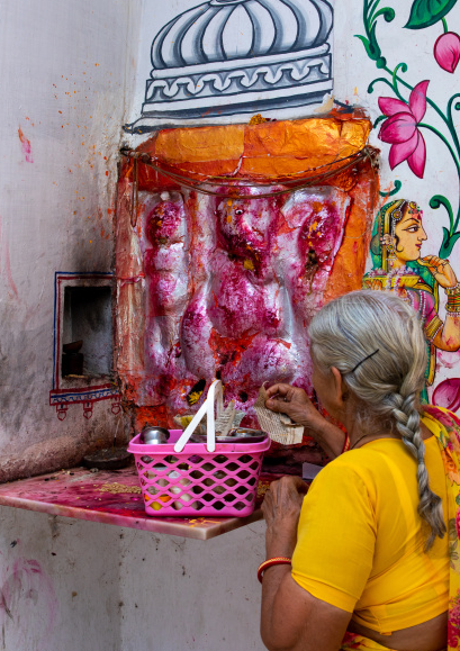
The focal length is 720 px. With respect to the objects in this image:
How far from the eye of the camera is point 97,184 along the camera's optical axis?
2.31 meters

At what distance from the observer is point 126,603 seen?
2532 mm

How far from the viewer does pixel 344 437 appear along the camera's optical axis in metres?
1.70

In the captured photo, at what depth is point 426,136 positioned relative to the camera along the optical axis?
6.27 ft

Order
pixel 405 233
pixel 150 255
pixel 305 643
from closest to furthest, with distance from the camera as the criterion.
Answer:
pixel 305 643, pixel 405 233, pixel 150 255

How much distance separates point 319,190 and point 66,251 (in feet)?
2.57

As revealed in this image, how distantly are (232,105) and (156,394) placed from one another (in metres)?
0.95

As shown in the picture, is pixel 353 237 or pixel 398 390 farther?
pixel 353 237

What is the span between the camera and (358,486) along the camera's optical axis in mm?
1118

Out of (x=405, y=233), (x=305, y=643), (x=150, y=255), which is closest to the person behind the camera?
(x=305, y=643)

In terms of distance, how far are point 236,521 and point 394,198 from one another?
961 millimetres

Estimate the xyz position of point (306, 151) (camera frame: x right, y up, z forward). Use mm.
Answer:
(223, 509, 2088)

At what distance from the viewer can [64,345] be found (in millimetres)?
2301

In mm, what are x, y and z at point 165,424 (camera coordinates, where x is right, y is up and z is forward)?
(-209, -323, 2357)

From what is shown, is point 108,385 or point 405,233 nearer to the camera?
point 405,233

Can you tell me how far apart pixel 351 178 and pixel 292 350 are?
53 centimetres

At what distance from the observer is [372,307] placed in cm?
122

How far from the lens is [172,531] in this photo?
160 centimetres

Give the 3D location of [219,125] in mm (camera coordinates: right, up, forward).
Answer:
(-32, 629, 2250)

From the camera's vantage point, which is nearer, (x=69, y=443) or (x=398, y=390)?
(x=398, y=390)

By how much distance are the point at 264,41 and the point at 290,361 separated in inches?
39.2

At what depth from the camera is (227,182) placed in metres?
2.19

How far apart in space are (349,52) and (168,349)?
1059 millimetres
